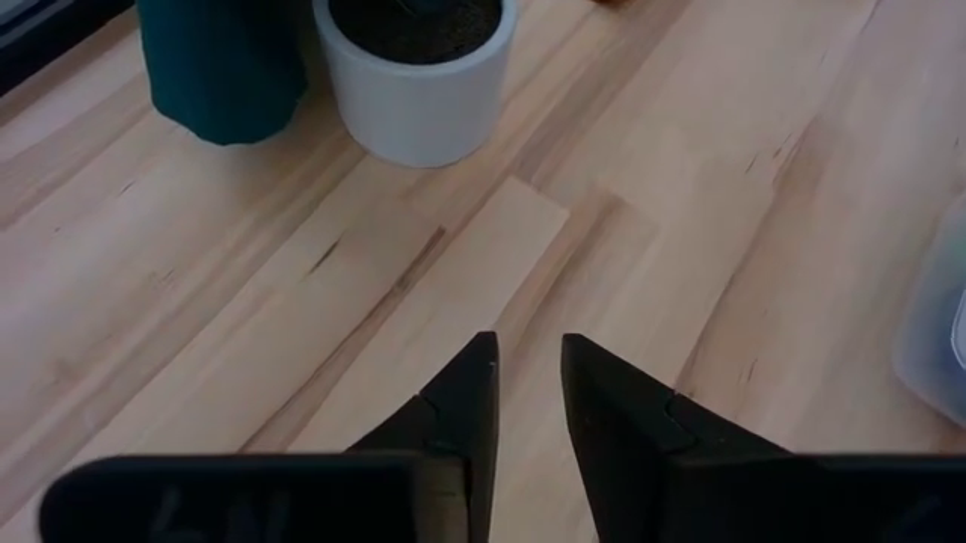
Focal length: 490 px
Compute the distance from the fingertips to the white pot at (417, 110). In cm, please.
=> 16.0
